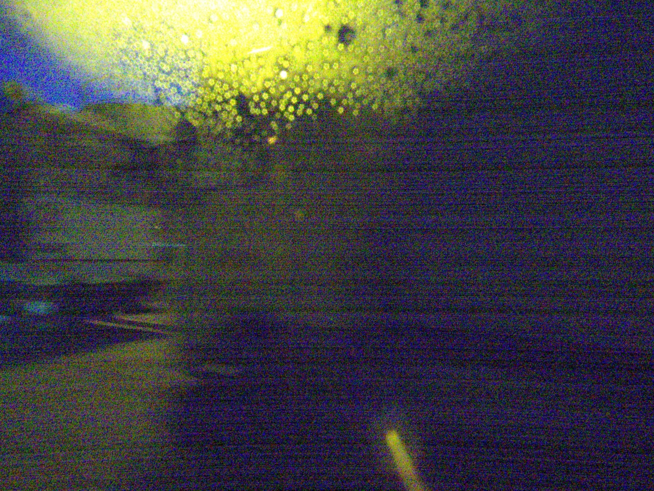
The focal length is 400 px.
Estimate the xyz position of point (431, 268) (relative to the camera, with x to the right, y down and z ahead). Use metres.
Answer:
(0.75, 0.16, 2.91)

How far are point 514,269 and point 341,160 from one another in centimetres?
157

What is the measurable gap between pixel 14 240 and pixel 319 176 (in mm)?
5430

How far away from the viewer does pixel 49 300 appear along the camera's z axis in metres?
6.42

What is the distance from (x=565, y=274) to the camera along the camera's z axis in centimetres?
241

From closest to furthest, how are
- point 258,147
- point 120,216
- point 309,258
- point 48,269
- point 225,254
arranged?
1. point 309,258
2. point 258,147
3. point 225,254
4. point 48,269
5. point 120,216

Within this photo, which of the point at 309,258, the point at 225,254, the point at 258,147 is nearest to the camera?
the point at 309,258

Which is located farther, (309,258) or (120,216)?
(120,216)

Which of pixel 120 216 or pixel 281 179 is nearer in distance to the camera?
pixel 281 179

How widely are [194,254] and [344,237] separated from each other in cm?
186

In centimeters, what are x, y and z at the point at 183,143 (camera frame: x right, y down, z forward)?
(-161, -109, 447)

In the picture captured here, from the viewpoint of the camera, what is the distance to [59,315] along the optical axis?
6.77m

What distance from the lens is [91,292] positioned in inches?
287

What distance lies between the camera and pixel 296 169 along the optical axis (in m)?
3.64

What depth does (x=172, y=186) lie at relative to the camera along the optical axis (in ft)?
14.6

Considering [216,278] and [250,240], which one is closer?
[250,240]

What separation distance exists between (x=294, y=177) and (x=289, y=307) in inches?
44.6

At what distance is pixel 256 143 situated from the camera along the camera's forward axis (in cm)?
391

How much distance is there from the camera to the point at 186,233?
175 inches

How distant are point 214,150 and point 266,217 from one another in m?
0.86

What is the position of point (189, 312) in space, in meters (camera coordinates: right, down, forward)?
(-1.52, 0.71, 4.37)

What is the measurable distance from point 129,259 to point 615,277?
24.4 feet

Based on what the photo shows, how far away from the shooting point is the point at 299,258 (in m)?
3.63
